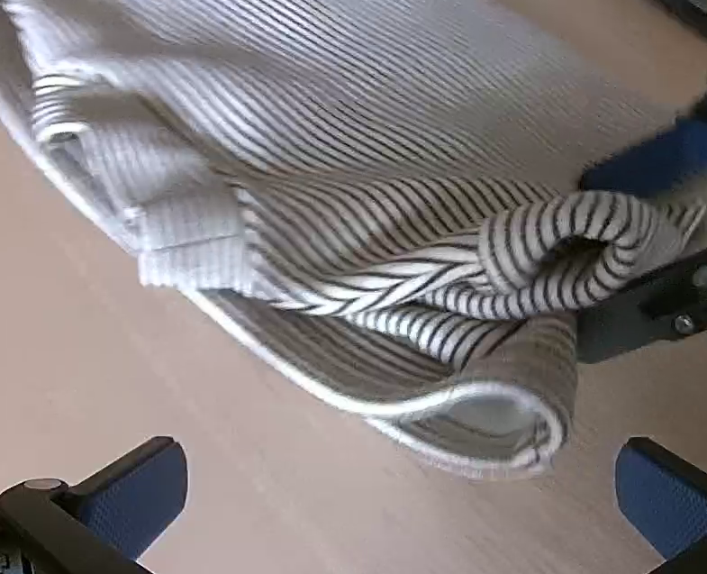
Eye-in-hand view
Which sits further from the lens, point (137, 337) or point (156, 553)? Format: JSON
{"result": "point (137, 337)"}
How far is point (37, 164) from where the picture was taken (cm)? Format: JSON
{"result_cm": 22.0}
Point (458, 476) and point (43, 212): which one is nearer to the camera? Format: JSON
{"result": "point (458, 476)"}
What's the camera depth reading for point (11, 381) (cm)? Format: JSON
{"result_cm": 19.3}
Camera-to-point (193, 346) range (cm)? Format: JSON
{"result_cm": 20.6}
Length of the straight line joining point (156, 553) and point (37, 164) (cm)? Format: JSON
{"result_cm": 14.0}
